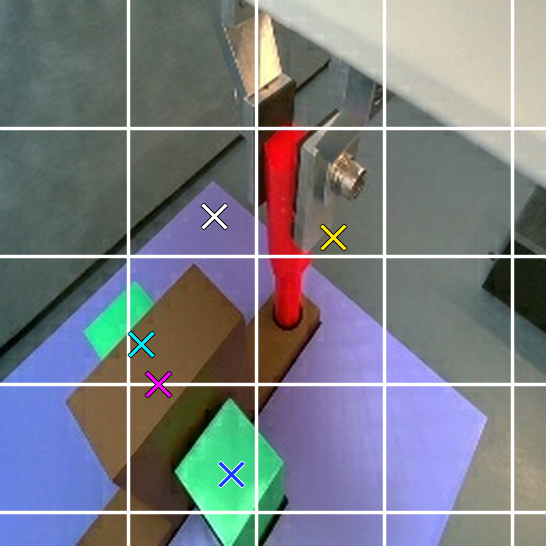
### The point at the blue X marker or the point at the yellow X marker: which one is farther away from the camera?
The point at the yellow X marker.

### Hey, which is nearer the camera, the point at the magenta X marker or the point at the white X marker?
The point at the magenta X marker.

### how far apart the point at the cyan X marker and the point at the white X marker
5.9in.

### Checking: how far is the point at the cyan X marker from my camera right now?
4.8in.

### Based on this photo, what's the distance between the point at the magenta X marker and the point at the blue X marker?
1.5in.

